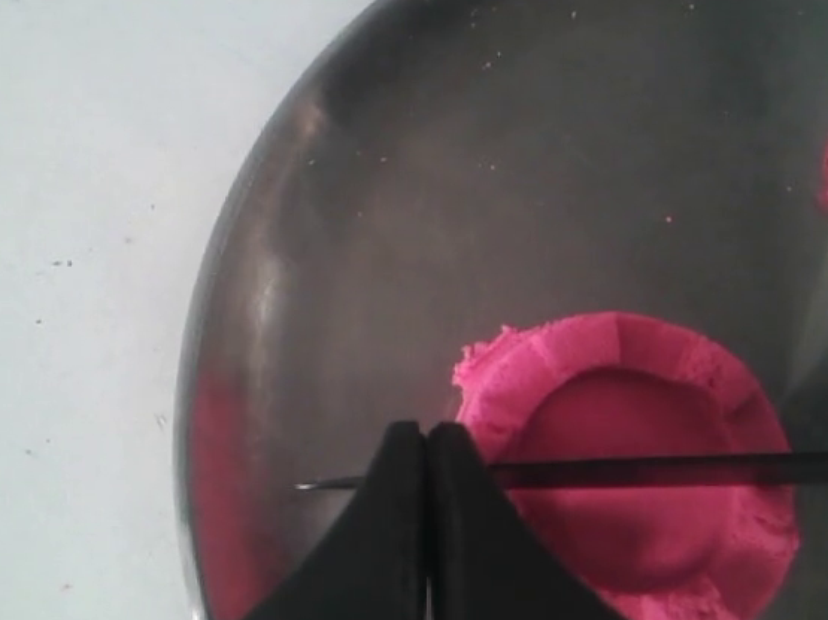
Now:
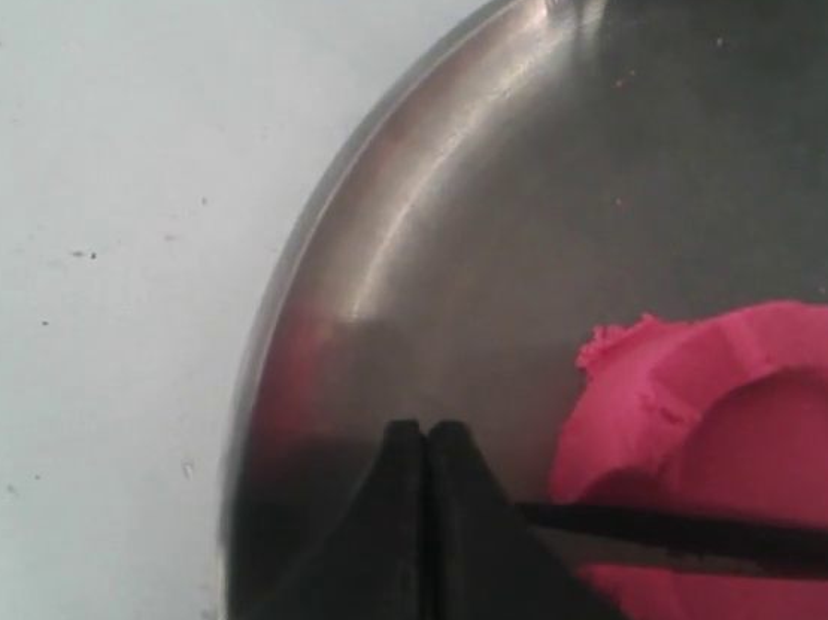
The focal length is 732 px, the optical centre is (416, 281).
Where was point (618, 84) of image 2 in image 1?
[487, 68]
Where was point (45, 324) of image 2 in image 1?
[39, 321]
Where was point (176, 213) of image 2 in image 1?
[134, 221]
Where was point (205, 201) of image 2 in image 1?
[156, 208]
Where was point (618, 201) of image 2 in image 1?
[492, 170]
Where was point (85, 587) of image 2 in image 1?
[91, 519]
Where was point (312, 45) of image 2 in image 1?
[234, 64]
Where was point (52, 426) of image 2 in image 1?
[53, 401]
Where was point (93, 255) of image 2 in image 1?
[69, 263]
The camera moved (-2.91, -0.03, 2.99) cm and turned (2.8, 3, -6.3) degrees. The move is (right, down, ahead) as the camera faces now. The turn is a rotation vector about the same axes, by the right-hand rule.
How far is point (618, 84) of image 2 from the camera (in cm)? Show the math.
Same point in image 1: (487, 68)
Lens distortion: small
Corrected for the turn = (487, 68) rotated by (-2.8, -3, 6.3) degrees = (468, 114)
Shift in x = 468 − 618 = -150 px
Pixels from centre = 468 − 416 = 52 px
Depth = (focal length × move right − pixels from centre × move ahead) ÷ shift = (732 × (-2.91) − 52 × 2.99) ÷ (-150) = (-2130.12 − 155.48) ÷ (-150) = -2285.6 ÷ (-150) = 15.2 cm
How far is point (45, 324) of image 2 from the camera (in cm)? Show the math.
Same point in image 1: (39, 321)
Lens distortion: small
Corrected for the turn = (39, 321) rotated by (-2.8, -3, 6.3) degrees = (-16, 313)
Shift in x = -16 − 45 = -61 px
Pixels from centre = -16 − 416 = -432 px
Depth = (focal length × move right − pixels from centre × move ahead) ÷ shift = (732 × (-2.91) − (-432) × 2.99) ÷ (-61) = (-2130.12 − (-1291.68)) ÷ (-61) = -838.44 ÷ (-61) = 13.7 cm
